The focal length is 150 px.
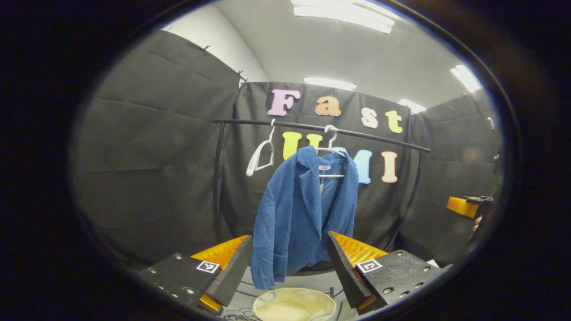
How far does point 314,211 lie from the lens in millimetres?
413

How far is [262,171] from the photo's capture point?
3.866 ft

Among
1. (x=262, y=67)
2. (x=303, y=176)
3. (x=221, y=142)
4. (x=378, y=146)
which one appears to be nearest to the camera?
(x=303, y=176)

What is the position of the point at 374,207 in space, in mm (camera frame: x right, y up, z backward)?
(795, -457, -1038)

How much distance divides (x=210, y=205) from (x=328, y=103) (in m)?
1.51

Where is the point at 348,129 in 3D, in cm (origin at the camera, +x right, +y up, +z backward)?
(57.1, 34.9, -117.4)

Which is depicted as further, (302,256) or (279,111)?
(279,111)

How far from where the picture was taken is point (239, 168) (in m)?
1.20

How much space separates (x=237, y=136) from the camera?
1233 millimetres

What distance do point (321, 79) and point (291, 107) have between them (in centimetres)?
240.1

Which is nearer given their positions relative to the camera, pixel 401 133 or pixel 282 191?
pixel 282 191

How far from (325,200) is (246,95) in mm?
1406

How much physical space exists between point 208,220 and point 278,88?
1.59 m

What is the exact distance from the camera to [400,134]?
1.07 m

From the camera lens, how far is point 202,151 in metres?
0.96

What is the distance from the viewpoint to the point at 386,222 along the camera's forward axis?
3.320 ft

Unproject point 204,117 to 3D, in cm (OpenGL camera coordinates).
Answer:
(-65.1, 41.8, -95.4)

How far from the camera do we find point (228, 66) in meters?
1.10

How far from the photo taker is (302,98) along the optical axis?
1.29 m

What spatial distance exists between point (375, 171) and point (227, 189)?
132.4cm

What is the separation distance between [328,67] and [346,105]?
1.99 metres

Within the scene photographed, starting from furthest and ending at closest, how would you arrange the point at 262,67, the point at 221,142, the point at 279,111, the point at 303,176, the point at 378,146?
the point at 262,67 > the point at 279,111 > the point at 378,146 > the point at 221,142 > the point at 303,176
